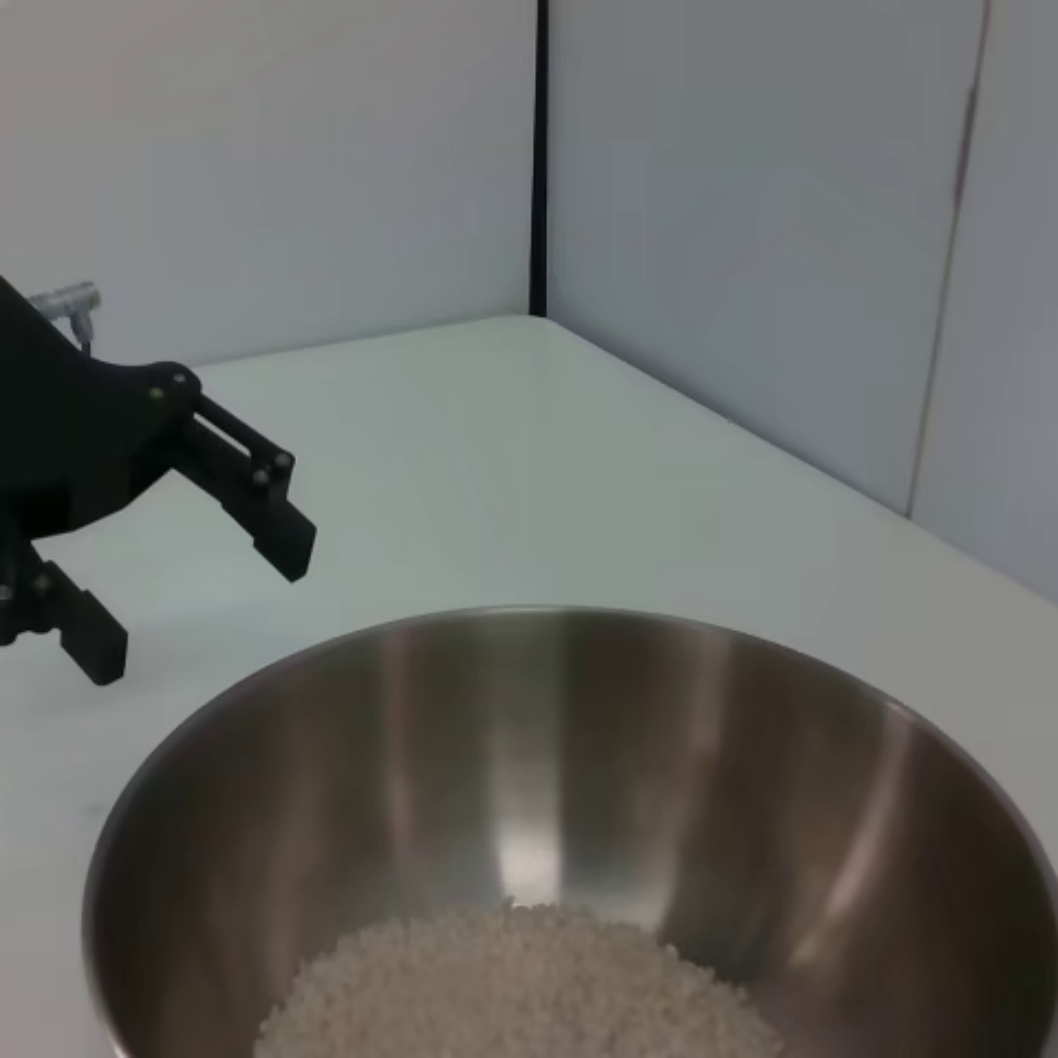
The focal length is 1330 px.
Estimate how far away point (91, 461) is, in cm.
36.6
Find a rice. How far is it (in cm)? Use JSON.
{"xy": [519, 981], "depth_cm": 37.8}
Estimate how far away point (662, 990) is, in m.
0.376
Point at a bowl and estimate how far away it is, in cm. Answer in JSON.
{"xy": [552, 728], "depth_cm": 41.6}
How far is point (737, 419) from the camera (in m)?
0.775
